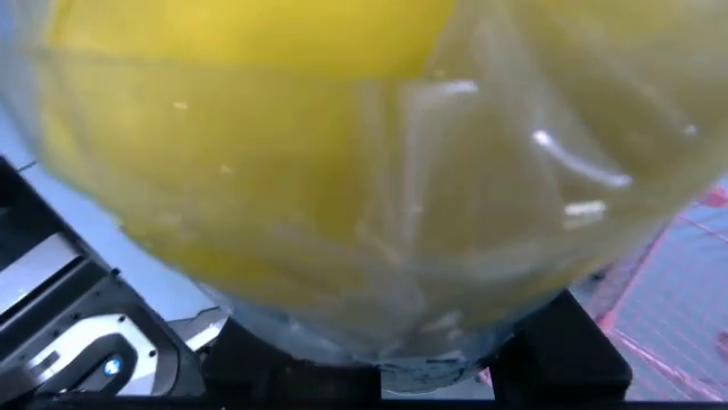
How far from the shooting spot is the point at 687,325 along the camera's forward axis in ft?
1.723

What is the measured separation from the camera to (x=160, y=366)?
0.392m

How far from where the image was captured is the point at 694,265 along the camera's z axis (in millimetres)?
542

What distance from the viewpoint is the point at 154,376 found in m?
0.392
